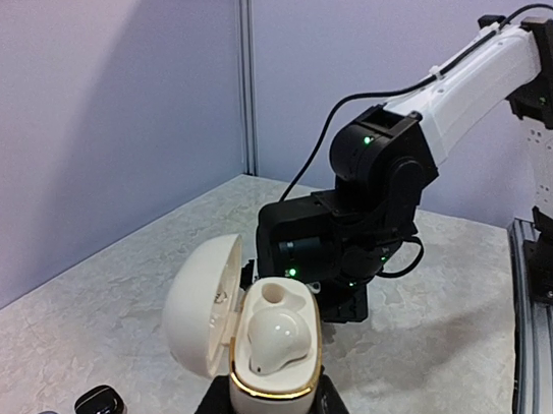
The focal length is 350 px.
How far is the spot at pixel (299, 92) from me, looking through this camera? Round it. Roughly 34 inches from the viewpoint.
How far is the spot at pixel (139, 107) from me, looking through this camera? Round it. Roughly 25 inches from the viewpoint.
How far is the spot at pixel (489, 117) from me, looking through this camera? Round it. Roughly 25 inches from the viewpoint.
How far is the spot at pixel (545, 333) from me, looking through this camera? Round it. Roughly 15 inches from the viewpoint.
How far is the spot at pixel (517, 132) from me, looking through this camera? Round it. Roughly 24 inches from the viewpoint.
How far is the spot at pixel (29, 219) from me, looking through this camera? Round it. Roughly 19 inches from the viewpoint.
